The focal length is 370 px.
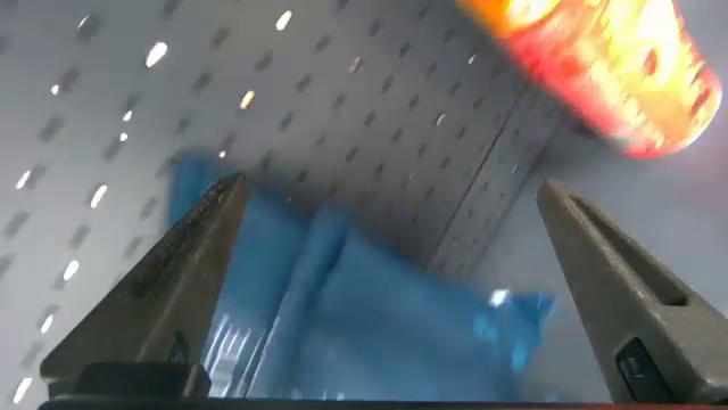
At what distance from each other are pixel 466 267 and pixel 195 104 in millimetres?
258

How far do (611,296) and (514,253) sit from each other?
244 mm

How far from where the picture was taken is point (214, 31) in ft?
0.642

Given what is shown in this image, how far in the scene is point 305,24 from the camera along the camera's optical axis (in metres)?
0.214

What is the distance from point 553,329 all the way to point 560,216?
0.671 ft

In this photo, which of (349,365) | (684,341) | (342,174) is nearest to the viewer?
(684,341)

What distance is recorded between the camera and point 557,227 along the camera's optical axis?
0.110 m

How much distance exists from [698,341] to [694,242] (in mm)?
210

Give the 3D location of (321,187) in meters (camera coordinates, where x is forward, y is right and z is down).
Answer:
(0.254, -0.029, -0.016)

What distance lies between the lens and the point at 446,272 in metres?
0.332

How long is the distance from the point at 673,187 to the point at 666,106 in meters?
0.055

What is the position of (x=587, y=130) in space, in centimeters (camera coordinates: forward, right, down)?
(30.3, 18.5, -6.6)

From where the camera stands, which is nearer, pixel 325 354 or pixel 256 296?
pixel 325 354

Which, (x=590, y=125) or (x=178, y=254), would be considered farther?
(x=590, y=125)

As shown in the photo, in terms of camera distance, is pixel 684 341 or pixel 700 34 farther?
pixel 700 34

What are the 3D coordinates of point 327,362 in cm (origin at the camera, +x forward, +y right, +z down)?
(15.9, -1.6, 6.6)

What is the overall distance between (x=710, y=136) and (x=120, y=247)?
374 millimetres

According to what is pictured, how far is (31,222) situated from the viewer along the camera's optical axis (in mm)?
192

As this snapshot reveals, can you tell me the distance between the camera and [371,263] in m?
0.182

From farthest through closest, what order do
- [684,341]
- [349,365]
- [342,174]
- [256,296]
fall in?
[342,174], [256,296], [349,365], [684,341]

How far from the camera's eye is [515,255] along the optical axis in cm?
31.8

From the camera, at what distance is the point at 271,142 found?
23.0 cm

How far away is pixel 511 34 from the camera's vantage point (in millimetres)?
192
